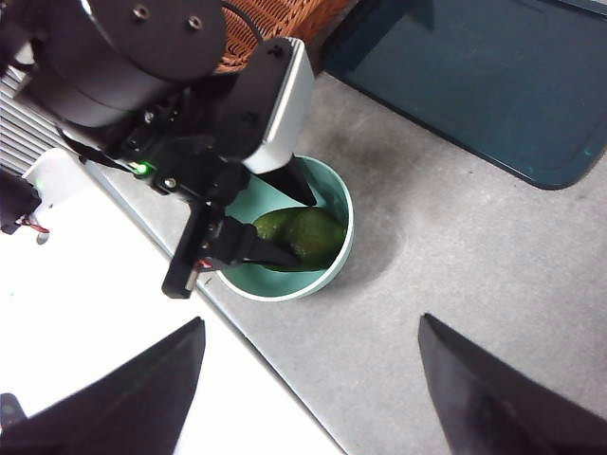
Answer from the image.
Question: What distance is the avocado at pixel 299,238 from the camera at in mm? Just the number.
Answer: 321

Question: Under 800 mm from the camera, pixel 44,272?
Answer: yes

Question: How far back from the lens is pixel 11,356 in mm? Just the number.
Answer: 445

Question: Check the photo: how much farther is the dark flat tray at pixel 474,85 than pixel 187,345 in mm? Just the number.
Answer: 267

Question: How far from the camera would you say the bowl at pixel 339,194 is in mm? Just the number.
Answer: 334

